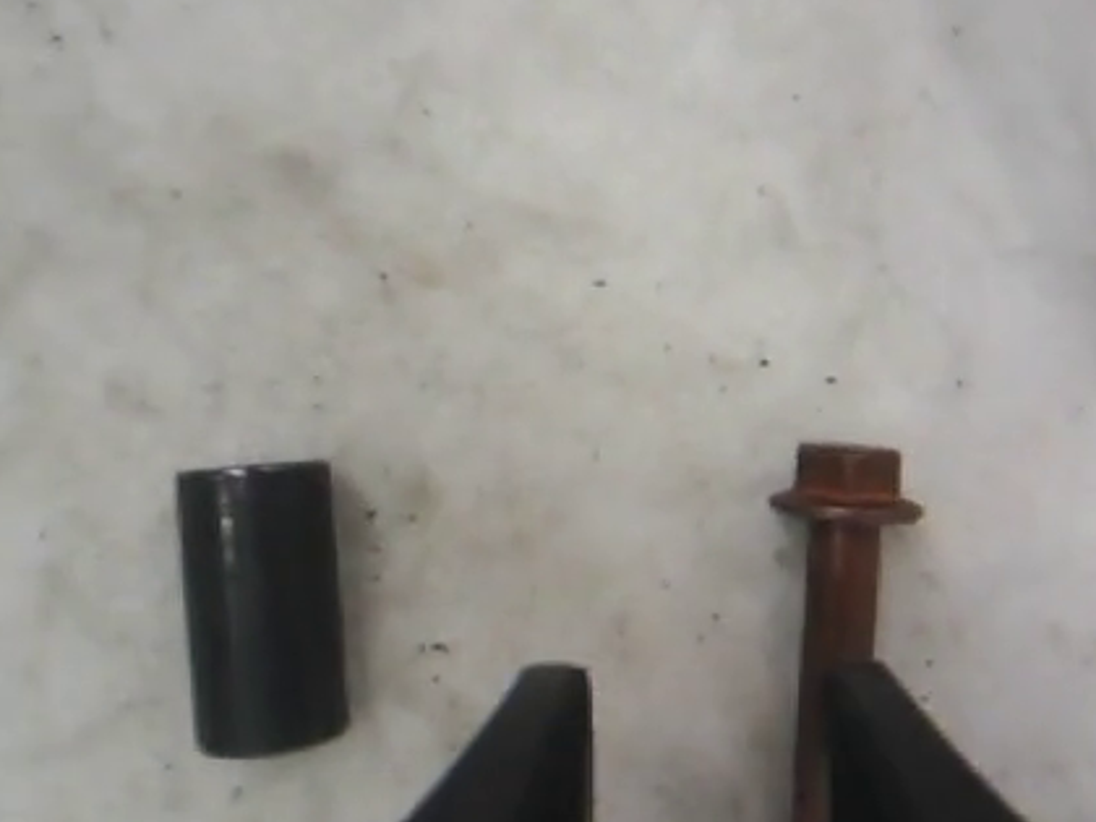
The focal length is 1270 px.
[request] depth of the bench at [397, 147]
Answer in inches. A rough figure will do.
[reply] around 7 in
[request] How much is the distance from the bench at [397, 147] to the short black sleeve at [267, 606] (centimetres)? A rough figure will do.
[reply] around 6 cm
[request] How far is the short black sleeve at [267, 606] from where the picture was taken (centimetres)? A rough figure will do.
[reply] around 15 cm
